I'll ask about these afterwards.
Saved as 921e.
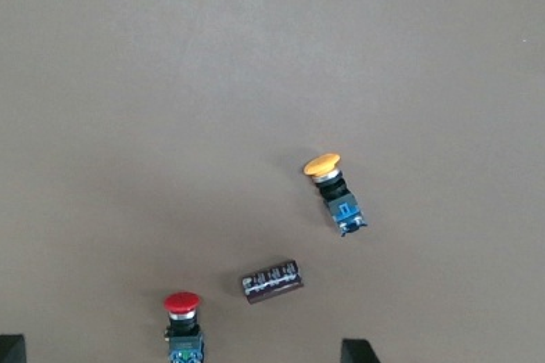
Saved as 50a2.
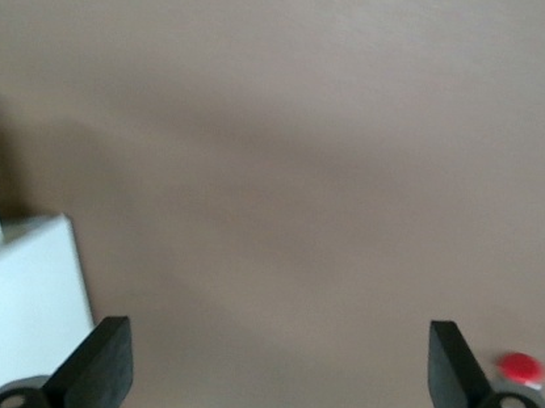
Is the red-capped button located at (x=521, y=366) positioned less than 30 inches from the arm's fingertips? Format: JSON {"estimate": true}
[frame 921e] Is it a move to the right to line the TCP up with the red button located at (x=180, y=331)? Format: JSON {"estimate": false}
